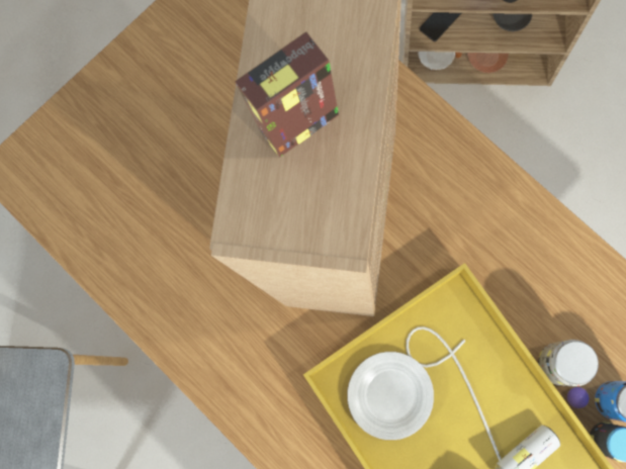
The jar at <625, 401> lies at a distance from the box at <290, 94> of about 0.95 metres.
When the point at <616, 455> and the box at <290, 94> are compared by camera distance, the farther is the point at <616, 455>.
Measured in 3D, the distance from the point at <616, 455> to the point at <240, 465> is 1.33 metres.
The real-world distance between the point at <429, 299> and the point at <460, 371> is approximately 0.16 metres.
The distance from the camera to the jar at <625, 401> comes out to 1.34 metres.
